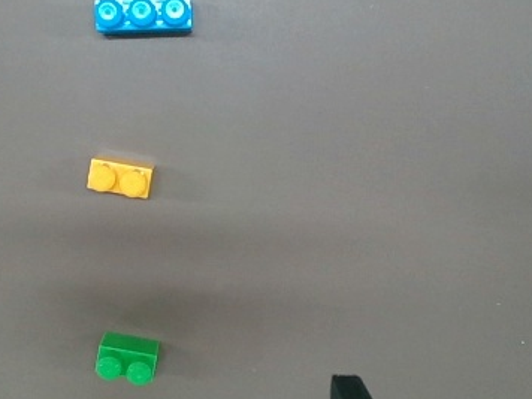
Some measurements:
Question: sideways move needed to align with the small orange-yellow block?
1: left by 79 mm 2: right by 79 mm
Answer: 1

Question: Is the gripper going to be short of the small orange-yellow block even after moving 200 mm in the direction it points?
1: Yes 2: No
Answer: 1

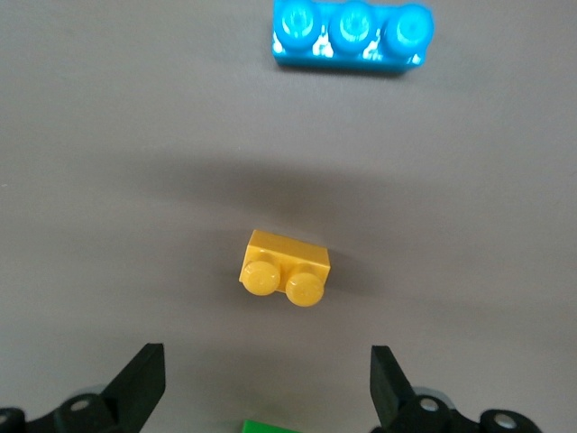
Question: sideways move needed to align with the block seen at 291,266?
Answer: Right by 10 mm.

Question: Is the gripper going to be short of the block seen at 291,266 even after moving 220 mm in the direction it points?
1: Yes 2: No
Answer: 2

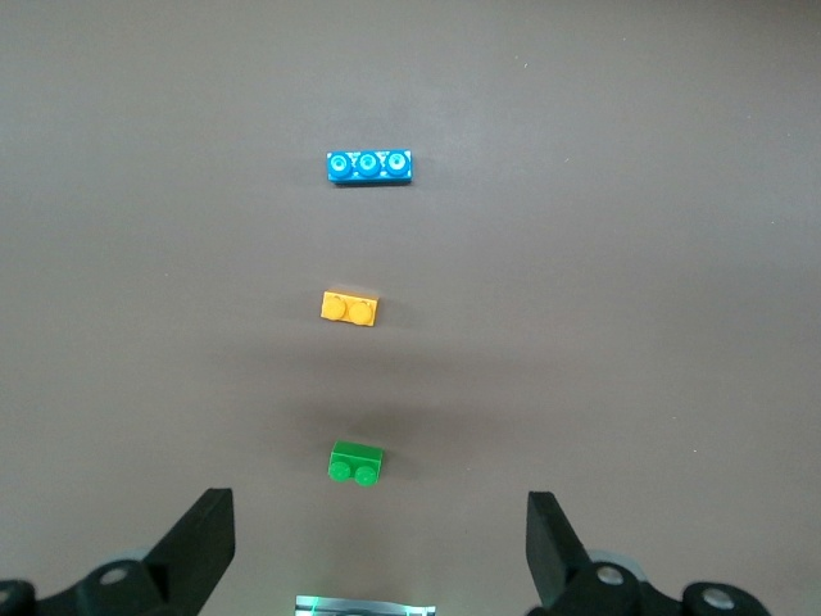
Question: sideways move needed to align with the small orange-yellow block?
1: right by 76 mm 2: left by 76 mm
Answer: 2

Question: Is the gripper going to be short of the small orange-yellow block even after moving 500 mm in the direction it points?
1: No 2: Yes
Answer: 1

